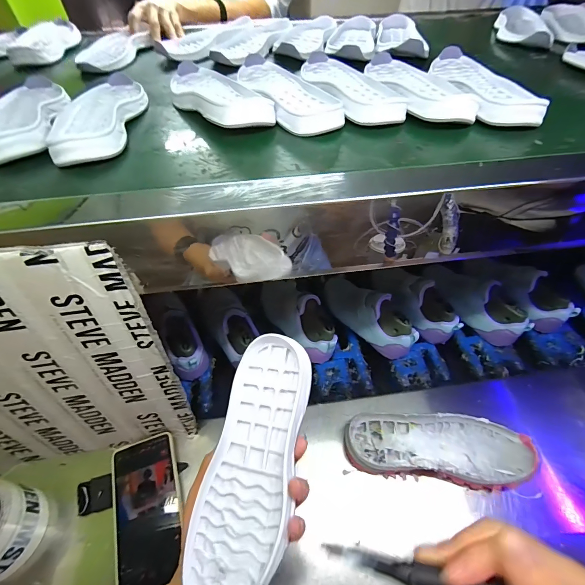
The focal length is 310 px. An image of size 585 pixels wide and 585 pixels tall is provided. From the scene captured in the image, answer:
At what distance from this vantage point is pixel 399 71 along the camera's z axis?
46.2 cm

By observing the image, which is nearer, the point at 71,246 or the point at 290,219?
the point at 71,246

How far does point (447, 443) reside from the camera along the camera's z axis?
0.438 meters

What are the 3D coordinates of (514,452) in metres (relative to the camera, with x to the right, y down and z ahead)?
(0.306, 0.221, 0.430)

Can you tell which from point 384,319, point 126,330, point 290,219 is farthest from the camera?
point 290,219

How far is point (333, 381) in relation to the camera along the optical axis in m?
0.553

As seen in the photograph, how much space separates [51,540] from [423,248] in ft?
2.613

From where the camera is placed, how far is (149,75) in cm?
57.4

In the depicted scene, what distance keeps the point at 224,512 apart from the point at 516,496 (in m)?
0.392

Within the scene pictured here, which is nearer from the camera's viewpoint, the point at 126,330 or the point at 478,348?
the point at 126,330

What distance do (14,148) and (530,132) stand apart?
54.6cm

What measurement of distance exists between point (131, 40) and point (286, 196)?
580mm

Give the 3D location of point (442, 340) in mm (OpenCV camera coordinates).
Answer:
(279, 90, 579)

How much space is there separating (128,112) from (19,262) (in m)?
0.231

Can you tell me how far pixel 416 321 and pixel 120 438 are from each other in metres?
0.523

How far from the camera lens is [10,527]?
0.344 m

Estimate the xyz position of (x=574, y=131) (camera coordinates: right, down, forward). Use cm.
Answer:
(30.8, -17.6, 34.0)

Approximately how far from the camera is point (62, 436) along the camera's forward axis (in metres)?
0.419

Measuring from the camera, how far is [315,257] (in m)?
0.761

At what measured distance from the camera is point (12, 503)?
1.157ft

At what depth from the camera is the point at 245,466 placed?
0.892 feet

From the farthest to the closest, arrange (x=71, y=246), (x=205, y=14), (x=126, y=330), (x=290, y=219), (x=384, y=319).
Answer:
(x=205, y=14) → (x=290, y=219) → (x=384, y=319) → (x=126, y=330) → (x=71, y=246)

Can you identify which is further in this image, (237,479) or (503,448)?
(503,448)
